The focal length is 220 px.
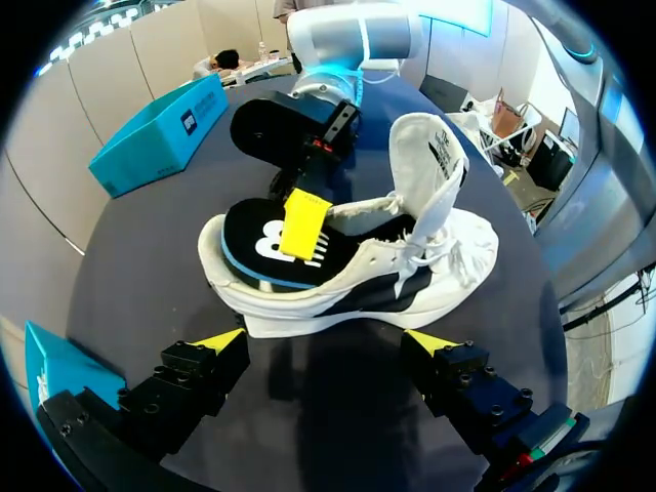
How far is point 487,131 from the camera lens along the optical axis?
105.9cm

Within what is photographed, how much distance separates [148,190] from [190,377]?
50.4cm

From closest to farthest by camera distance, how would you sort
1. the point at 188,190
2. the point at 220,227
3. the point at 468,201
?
the point at 220,227, the point at 468,201, the point at 188,190

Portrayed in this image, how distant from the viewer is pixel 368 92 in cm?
51.6

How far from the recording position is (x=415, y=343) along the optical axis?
9.2cm

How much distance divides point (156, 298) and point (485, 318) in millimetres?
416

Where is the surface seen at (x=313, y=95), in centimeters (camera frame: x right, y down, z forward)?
(-1.4, -17.1, 19.4)

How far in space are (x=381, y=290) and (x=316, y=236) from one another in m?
0.061

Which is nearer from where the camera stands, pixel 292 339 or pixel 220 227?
pixel 220 227

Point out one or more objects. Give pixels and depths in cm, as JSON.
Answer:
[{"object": "shoe", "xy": [411, 276], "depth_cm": 15.3}]

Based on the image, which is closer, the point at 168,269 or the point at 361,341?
the point at 361,341

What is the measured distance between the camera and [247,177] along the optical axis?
1.071 feet

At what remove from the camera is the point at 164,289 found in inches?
9.14

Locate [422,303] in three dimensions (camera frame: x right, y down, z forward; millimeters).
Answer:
(81, 44, 166)

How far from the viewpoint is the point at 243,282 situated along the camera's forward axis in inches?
5.30

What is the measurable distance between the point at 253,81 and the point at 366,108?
135.5 centimetres

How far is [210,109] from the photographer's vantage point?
1.444 feet

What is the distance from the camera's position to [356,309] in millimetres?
155
